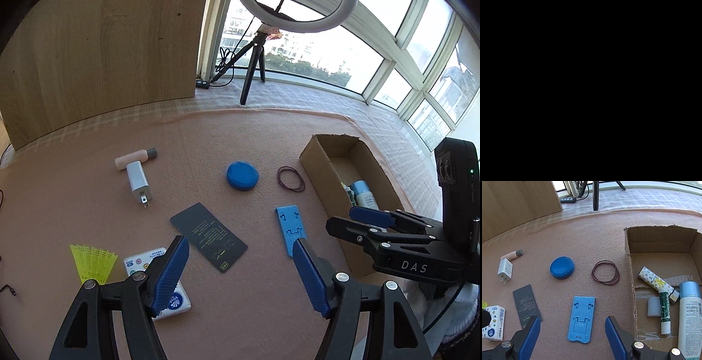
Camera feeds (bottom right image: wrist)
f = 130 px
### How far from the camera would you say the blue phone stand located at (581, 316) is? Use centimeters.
20.5 centimeters

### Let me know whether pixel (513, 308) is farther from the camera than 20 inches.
no

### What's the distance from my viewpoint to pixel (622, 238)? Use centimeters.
29.3 centimeters

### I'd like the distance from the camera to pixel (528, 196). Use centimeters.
35.9 centimeters

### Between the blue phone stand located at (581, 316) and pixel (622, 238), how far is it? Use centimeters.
19.3 centimeters

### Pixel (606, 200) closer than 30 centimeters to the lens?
no

